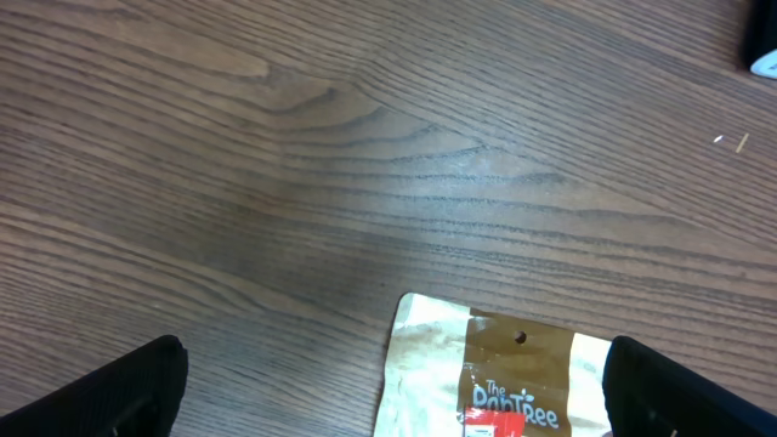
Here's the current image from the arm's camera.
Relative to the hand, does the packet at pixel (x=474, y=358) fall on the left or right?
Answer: Right.
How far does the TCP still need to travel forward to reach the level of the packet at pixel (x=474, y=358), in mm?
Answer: About 112 mm along the axis.
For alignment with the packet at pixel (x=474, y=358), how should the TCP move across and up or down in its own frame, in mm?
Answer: It's 52 mm right and 114 mm down in the gripper's frame.
